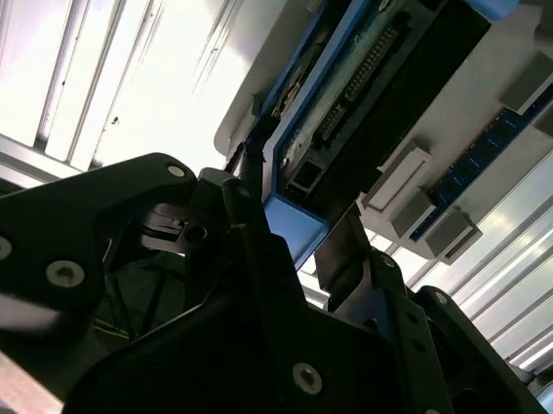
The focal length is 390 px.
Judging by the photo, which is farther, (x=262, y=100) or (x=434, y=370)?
(x=262, y=100)

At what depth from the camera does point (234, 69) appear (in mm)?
249

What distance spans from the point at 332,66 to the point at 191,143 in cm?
17.0

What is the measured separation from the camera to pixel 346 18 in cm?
12.3

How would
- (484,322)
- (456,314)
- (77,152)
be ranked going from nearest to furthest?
(456,314)
(77,152)
(484,322)

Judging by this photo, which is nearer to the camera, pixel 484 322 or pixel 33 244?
pixel 33 244

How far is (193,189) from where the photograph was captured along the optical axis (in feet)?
0.348

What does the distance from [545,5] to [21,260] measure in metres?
0.153

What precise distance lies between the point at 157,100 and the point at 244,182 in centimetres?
16.7

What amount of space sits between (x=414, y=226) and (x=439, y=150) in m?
0.056

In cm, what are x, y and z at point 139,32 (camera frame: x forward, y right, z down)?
(23.6, -8.4, -10.7)

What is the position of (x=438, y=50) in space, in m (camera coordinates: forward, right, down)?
(0.098, 0.040, -0.039)

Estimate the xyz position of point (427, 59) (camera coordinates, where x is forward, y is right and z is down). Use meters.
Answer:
(0.099, 0.038, -0.037)

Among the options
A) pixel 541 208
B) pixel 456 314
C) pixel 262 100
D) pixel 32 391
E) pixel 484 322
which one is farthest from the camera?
pixel 484 322

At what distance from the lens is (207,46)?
0.791 ft

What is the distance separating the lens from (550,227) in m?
0.318

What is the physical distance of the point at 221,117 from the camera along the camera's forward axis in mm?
265

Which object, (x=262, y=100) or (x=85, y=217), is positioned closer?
(x=85, y=217)

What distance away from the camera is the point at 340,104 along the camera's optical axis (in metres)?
0.108

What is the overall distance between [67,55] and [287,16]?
0.140m

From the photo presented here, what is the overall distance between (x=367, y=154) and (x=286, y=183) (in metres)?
0.025

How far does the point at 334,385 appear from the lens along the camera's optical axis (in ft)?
0.210

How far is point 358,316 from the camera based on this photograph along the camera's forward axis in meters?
0.105
